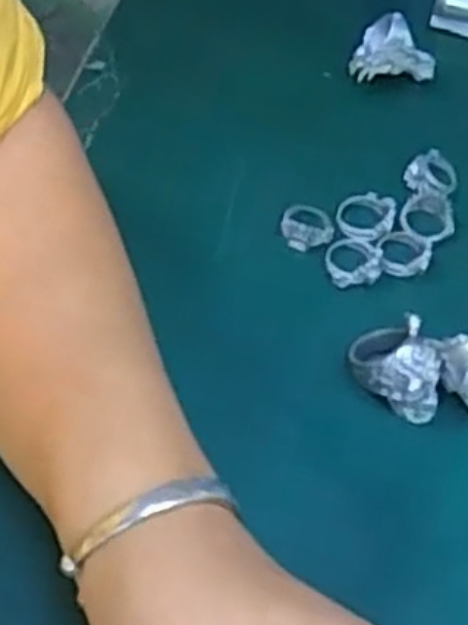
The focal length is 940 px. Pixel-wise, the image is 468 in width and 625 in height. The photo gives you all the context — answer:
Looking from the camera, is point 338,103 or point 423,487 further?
point 338,103

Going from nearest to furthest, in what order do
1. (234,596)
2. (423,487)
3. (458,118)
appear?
(234,596) < (423,487) < (458,118)

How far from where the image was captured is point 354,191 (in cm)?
40.9

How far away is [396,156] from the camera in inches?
16.66

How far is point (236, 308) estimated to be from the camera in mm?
390

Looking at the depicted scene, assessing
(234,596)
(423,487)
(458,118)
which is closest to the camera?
(234,596)

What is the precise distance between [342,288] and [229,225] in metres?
0.054

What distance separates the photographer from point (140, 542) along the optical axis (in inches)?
9.44

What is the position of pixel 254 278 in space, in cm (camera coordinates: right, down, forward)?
(0.8, -1.5, 39.3)

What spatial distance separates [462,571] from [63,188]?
0.187 m

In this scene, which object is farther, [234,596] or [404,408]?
[404,408]

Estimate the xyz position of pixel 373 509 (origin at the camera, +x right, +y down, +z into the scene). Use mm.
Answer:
(49, 70, 344)

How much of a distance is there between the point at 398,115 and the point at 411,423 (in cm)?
16.1

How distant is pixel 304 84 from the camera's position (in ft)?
1.489

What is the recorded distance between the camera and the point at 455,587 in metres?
0.328

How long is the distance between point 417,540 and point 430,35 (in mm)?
267

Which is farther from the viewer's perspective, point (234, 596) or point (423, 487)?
point (423, 487)

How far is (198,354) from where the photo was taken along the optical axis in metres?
0.381

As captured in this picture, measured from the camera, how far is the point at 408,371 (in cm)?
34.0

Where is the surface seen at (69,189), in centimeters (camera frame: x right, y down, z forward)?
(-5.6, -4.2, 31.5)

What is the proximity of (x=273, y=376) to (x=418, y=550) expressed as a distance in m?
0.085

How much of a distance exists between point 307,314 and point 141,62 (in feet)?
0.516

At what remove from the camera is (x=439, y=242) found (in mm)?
399
